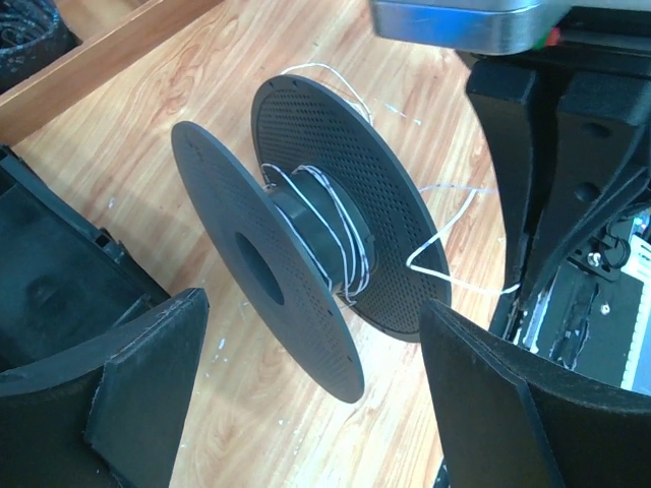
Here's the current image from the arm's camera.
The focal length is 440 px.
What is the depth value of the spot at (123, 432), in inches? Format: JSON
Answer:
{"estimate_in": 3.4}
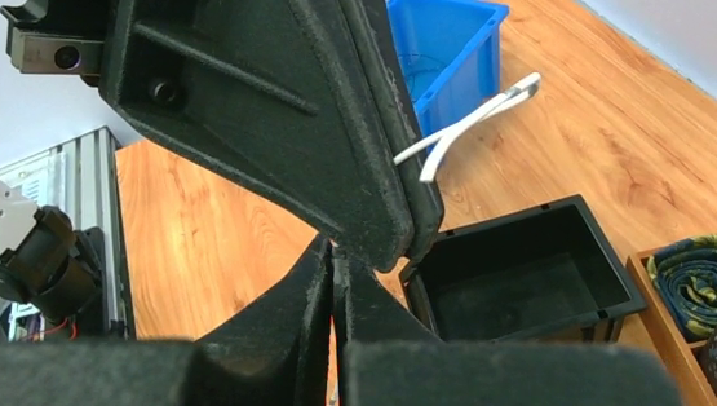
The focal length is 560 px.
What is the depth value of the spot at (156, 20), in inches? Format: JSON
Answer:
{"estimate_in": 5.0}
